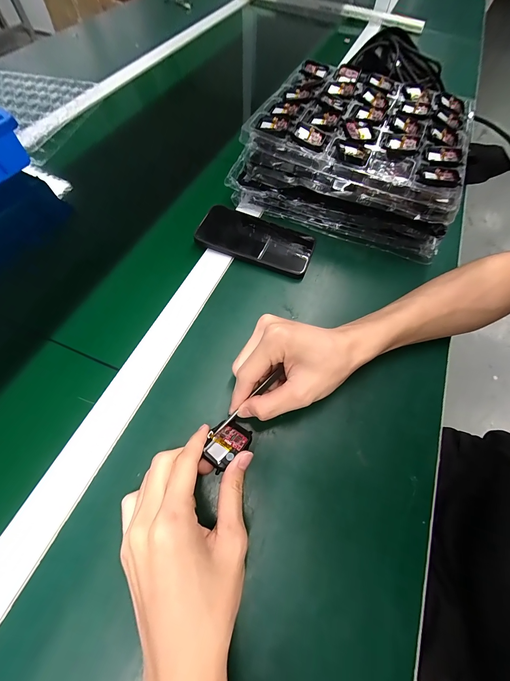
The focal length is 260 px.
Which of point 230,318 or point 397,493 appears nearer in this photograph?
point 397,493

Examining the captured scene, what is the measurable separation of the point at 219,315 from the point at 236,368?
3.73 inches

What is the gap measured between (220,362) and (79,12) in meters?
1.889

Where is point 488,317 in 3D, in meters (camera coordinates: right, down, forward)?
(0.267, -0.026, 0.301)

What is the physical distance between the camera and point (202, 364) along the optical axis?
0.297 metres

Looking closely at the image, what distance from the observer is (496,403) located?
1020mm

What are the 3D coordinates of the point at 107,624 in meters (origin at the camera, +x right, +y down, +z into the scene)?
(-0.115, 0.221, 0.205)

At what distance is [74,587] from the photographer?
0.685 feet

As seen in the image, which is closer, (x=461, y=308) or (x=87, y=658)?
(x=87, y=658)

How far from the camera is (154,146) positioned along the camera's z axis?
578 mm

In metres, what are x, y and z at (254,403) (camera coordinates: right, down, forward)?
(-0.001, 0.057, 0.239)

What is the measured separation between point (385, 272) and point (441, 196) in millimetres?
105

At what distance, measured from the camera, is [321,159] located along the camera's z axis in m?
0.333

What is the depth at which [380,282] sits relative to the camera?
0.378m

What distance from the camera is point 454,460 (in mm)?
402

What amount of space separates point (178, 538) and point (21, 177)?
62.7 cm

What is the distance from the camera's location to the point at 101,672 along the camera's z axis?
191 millimetres

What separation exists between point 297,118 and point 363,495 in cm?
46.3

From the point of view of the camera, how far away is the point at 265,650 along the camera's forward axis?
194 millimetres

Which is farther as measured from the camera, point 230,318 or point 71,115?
point 71,115

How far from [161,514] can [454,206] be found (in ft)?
1.391

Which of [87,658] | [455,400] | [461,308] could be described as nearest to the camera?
[87,658]

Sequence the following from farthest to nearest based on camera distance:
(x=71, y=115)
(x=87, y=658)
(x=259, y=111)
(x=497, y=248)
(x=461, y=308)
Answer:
1. (x=497, y=248)
2. (x=71, y=115)
3. (x=259, y=111)
4. (x=461, y=308)
5. (x=87, y=658)
